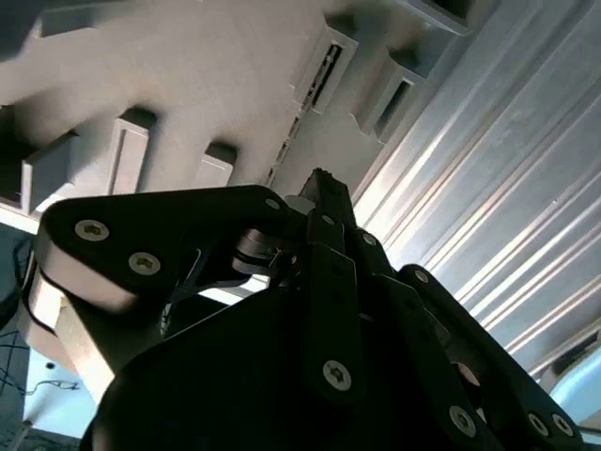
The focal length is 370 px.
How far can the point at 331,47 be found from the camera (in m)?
0.160

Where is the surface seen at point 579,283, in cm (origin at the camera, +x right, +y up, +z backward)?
(21.0, -4.5, -27.5)

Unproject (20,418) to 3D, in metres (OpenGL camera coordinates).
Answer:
(-1.447, -1.016, -1.909)

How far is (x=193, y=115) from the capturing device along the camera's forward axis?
201mm

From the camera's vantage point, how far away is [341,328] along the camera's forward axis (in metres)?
0.078

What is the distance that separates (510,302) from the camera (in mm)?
287

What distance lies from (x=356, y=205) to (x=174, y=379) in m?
0.191

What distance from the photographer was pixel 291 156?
8.46 inches

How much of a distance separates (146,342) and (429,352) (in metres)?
0.060

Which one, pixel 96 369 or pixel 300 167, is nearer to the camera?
pixel 96 369

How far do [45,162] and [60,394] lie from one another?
1.966m

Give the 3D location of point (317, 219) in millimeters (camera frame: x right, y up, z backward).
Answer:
(6, 1, -122)

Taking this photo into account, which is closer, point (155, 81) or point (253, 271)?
point (253, 271)

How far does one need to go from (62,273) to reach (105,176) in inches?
6.23

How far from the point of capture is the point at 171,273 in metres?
0.077

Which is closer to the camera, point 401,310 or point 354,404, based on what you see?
point 354,404

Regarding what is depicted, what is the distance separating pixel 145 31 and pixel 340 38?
0.312 feet

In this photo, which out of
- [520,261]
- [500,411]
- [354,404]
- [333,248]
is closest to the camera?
[354,404]

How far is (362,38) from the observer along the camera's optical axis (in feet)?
0.590

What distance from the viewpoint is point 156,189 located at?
0.746 ft

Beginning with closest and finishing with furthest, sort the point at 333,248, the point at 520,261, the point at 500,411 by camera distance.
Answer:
the point at 500,411 → the point at 333,248 → the point at 520,261

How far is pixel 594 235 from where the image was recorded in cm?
25.0
